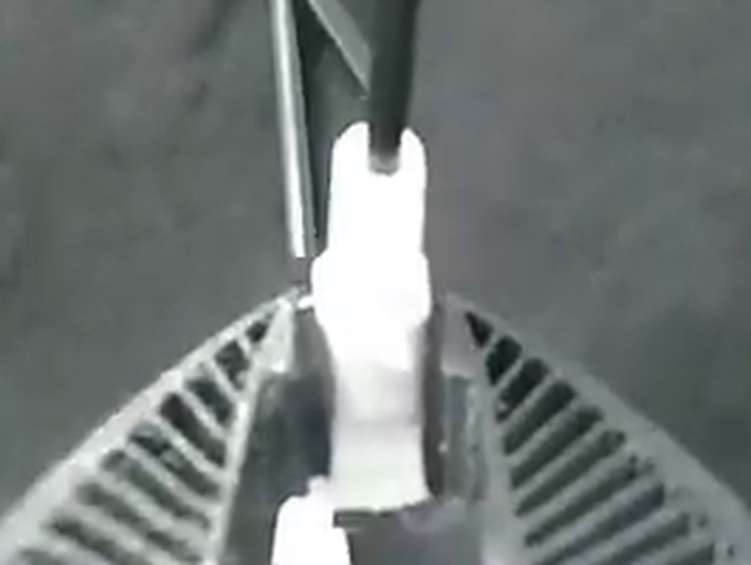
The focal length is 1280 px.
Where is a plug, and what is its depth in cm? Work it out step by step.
Pixel: (371, 252)
Edge pixels: (372, 168), (372, 512)
Span in the image = 512 - 168 = 344 px
Real span ~ 3.4 cm
Depth = focal length * real span / span in the image = 1280 * 3.4 / 344 = 12.7 cm
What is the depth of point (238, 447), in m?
0.106
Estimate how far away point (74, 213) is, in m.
0.206
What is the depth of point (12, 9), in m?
0.219
